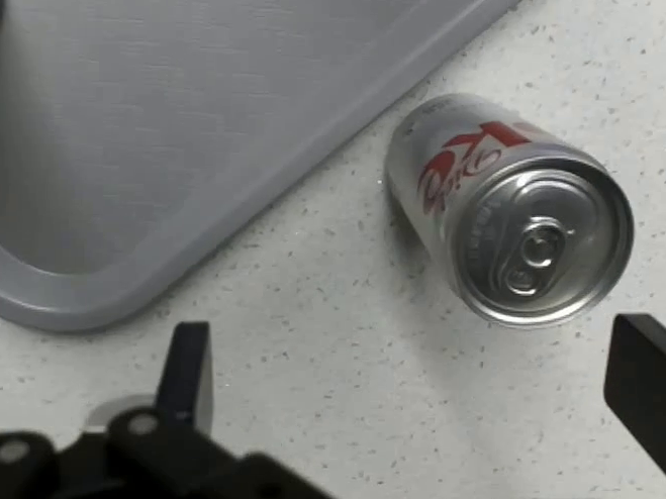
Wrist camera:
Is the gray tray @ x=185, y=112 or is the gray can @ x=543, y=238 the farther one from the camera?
gray tray
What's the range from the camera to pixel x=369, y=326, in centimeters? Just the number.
34.5
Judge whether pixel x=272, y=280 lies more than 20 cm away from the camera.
Yes
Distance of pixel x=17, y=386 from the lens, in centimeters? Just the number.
34.0
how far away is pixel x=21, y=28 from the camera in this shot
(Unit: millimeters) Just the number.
279
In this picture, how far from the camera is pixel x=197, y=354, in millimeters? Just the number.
140
